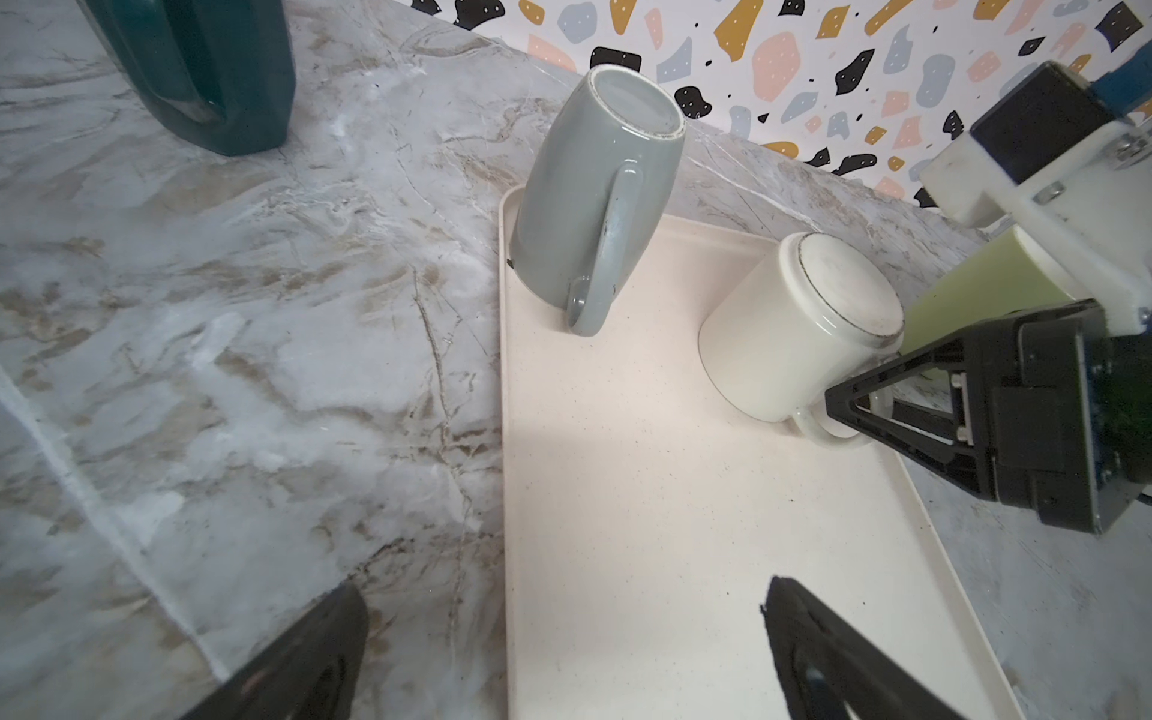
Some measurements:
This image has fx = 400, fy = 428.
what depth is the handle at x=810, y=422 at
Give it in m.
Maybe 0.253 m.

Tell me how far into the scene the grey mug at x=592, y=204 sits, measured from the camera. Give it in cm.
The depth is 19.6 cm.

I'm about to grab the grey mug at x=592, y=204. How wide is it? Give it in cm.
7.1 cm

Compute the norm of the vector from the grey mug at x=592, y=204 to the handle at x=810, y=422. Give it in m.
Looks like 0.185 m.

